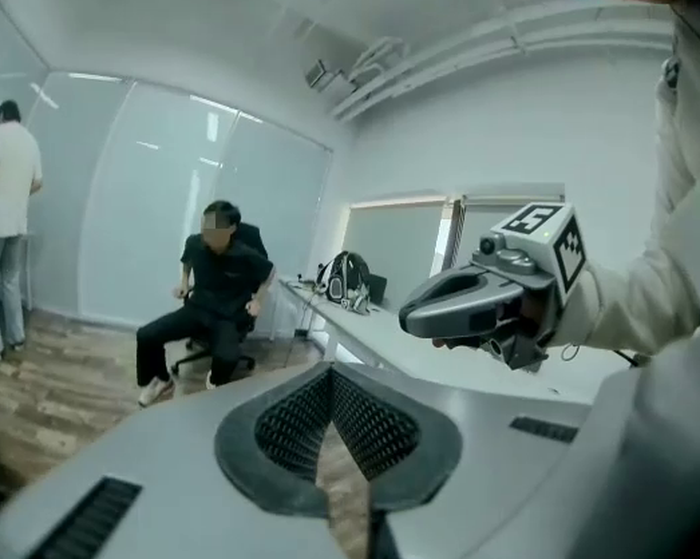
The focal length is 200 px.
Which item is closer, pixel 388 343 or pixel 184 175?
pixel 388 343

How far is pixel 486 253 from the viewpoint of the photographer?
0.675 feet

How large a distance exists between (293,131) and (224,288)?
1743 millimetres

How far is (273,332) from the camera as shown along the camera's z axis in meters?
2.059

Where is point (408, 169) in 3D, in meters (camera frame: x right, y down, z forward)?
(0.549, -0.995, 1.669)

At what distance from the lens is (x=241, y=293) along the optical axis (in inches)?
47.74

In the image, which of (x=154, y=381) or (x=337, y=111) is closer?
(x=154, y=381)

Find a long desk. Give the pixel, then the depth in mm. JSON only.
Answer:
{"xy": [356, 332], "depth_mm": 1006}

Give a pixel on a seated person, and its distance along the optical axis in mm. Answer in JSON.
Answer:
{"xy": [212, 296], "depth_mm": 1101}

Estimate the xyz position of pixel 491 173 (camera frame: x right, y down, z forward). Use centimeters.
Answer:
(99.0, -71.4, 115.1)

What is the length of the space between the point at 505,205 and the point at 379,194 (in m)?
1.126

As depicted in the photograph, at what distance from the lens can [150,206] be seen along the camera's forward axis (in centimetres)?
117.9

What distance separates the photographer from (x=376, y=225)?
199.6 cm

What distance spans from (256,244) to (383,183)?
52.60 inches

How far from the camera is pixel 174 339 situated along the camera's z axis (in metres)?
0.890

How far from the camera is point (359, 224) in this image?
2186mm

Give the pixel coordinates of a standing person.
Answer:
(3,190)

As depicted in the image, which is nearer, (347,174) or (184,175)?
(184,175)

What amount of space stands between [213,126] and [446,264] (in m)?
2.337

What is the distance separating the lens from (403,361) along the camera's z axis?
0.832 metres
